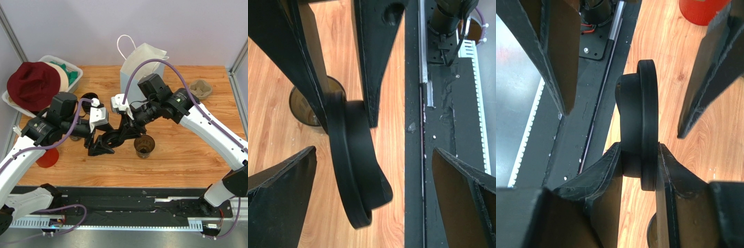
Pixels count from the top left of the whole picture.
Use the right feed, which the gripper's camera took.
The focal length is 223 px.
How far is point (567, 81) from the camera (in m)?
0.14
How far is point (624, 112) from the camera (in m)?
0.12
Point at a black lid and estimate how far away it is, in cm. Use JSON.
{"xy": [642, 103], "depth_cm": 12.4}
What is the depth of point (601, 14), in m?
0.44
